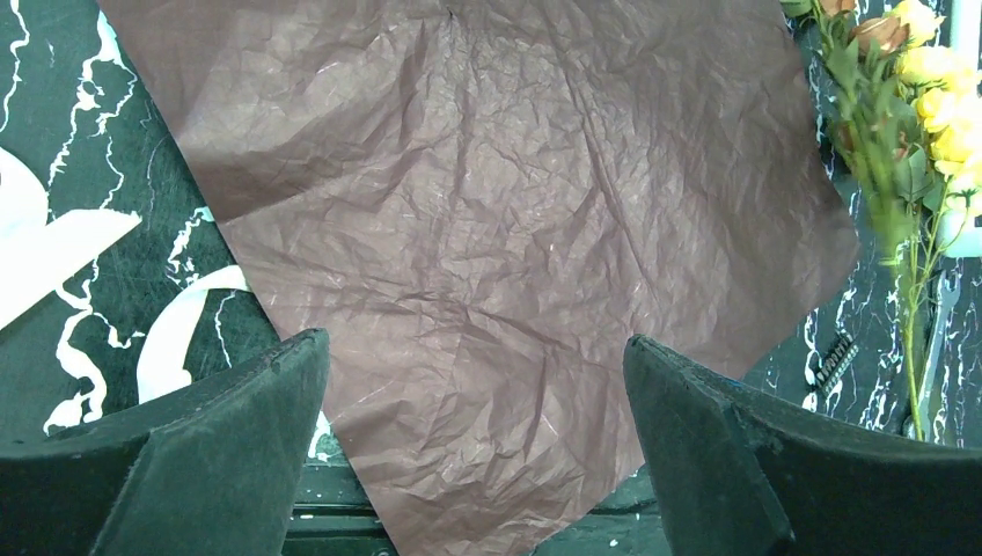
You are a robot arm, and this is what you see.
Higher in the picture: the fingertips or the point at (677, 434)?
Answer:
The fingertips.
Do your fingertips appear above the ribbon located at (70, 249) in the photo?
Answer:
No.
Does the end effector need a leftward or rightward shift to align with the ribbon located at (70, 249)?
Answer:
Left.
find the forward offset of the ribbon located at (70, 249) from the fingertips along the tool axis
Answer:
Approx. 9.5 centimetres.
